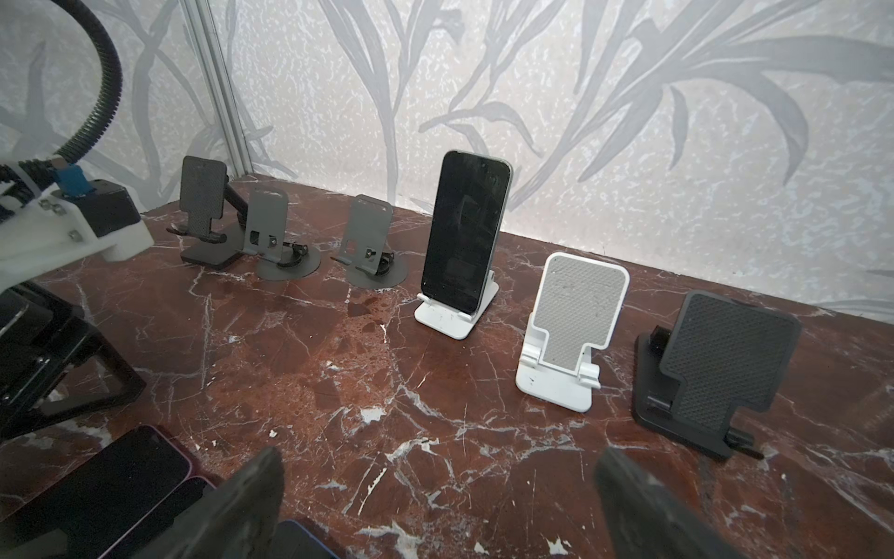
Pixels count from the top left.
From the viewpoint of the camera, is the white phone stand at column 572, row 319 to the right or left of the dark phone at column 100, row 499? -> right
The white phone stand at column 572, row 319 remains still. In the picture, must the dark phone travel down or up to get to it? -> up
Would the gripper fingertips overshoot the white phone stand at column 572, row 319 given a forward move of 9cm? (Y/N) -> N.
